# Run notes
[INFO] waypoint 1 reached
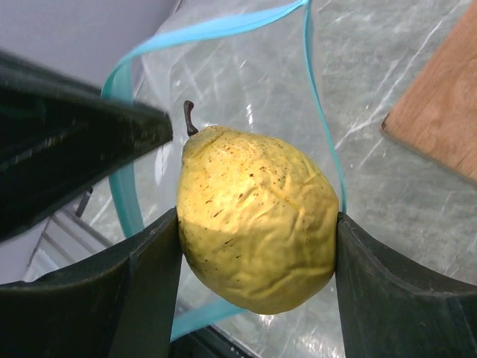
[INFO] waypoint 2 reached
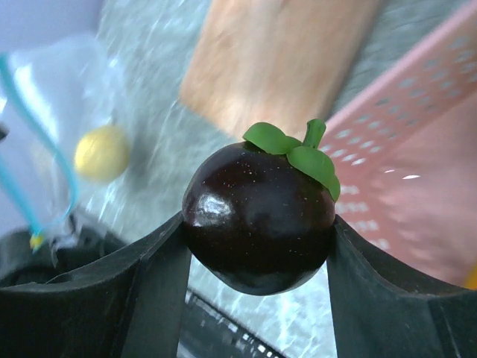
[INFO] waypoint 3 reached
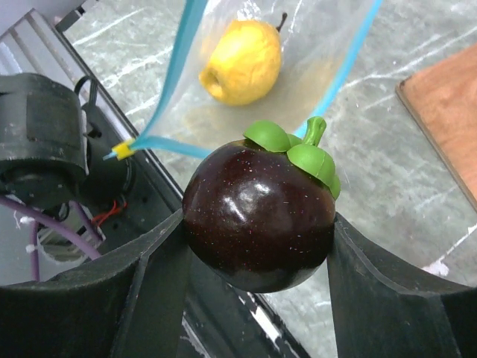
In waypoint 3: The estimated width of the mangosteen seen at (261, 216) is 5.8 cm.
